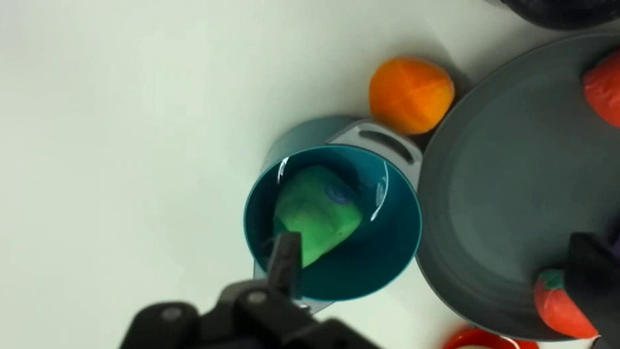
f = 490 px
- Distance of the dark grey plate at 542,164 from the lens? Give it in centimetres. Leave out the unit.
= 37.6
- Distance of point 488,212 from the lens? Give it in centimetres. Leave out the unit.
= 39.1
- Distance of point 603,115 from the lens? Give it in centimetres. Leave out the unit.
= 33.0
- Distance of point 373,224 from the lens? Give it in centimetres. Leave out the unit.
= 39.4
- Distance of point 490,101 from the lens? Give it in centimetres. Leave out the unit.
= 35.3
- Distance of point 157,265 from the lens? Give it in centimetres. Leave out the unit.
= 43.0
